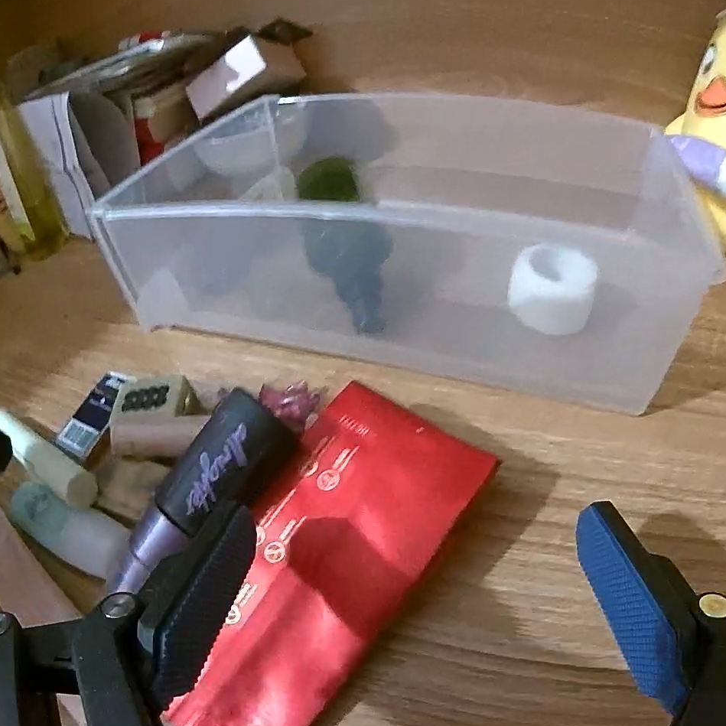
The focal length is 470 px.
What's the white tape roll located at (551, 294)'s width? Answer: The white tape roll located at (551, 294): about 1.1 inches.
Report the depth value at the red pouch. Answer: Maybe 5.0 inches.
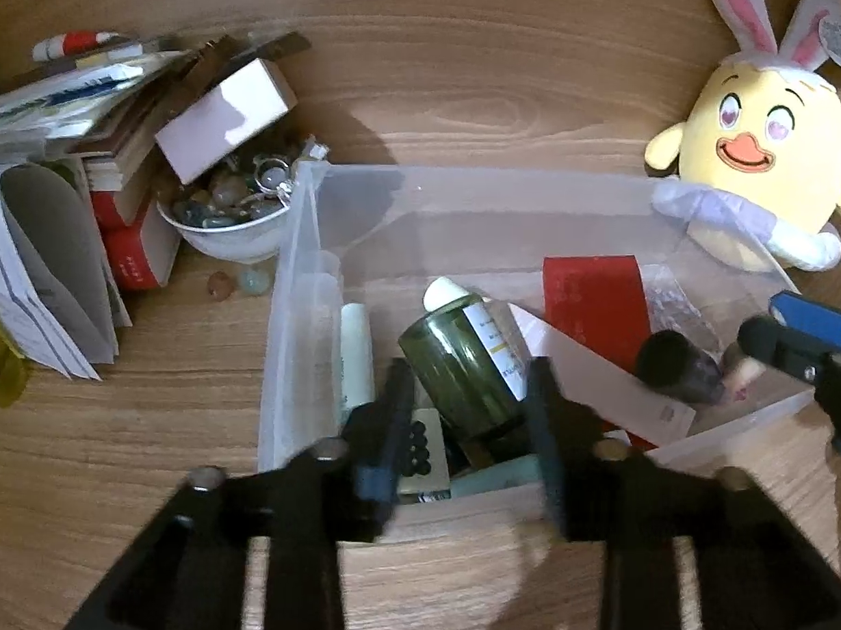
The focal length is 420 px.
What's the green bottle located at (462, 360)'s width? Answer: The green bottle located at (462, 360): about 1.5 inches.
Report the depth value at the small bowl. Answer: Maybe 8.0 inches.
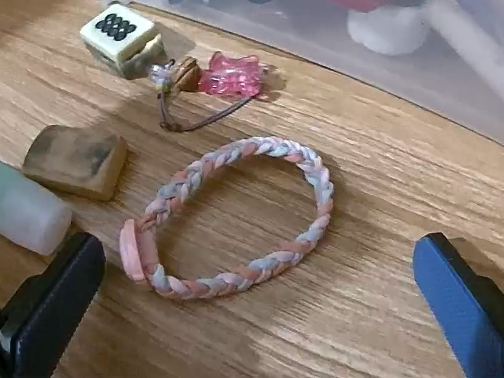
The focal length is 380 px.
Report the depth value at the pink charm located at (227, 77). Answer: Maybe 6.1 inches.
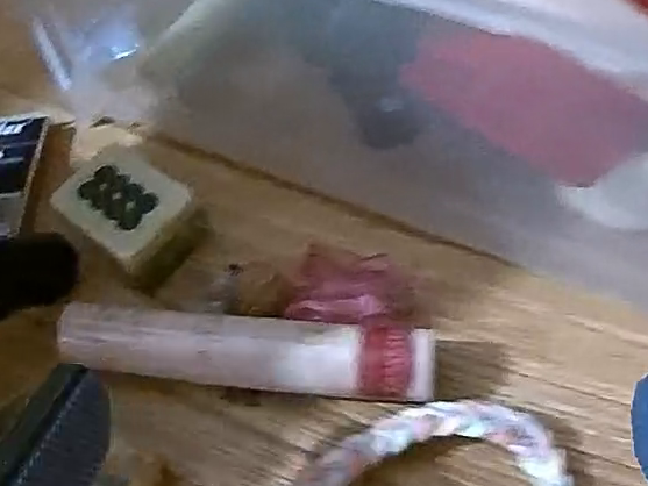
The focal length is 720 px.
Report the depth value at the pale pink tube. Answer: Maybe 5.8 inches.
